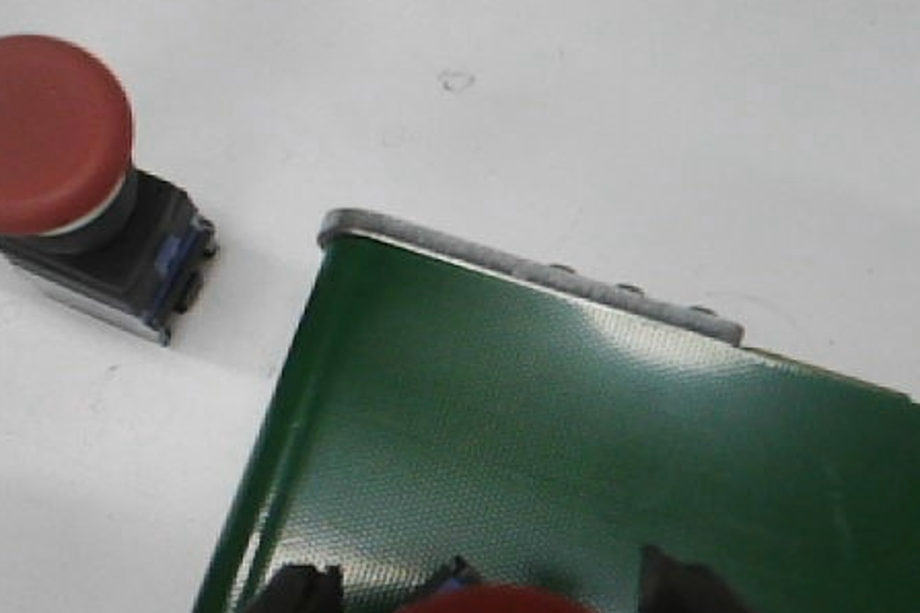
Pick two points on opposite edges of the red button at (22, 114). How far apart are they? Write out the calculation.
Actual size ≈ 3.7 cm
Edge pixels: (22, 35), (22, 233)
Apparent size = 233 - 35 = 198 px
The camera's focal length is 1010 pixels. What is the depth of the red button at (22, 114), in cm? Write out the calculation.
Depth = focal length · actual size / apparent size = 1010 · 3.7 / 198 = 18.9 cm
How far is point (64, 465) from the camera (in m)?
0.242
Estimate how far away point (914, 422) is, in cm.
18.3
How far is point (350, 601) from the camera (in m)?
0.171
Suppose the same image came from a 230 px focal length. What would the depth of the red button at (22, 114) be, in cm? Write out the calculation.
Depth = focal length · actual size / apparent size = 230 · 3.7 / 198 = 4.3 cm
